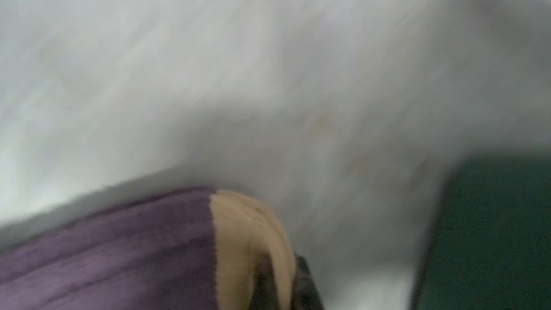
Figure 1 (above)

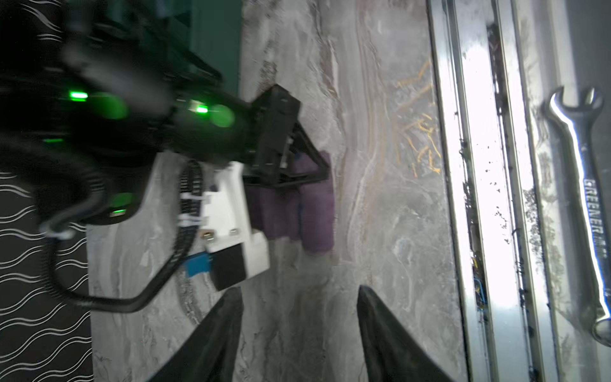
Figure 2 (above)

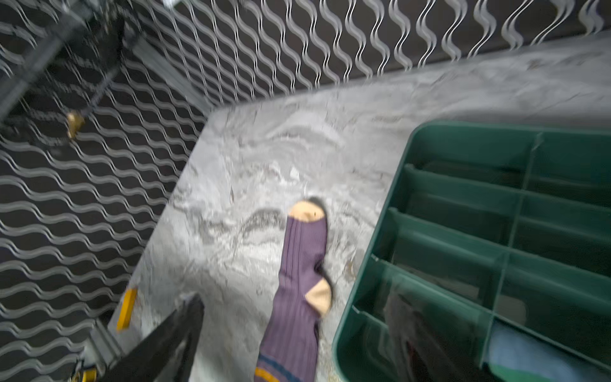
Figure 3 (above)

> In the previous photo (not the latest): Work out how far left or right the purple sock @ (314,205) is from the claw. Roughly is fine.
Right 19 millimeters.
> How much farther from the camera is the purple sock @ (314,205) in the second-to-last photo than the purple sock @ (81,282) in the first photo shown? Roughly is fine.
182 millimeters.
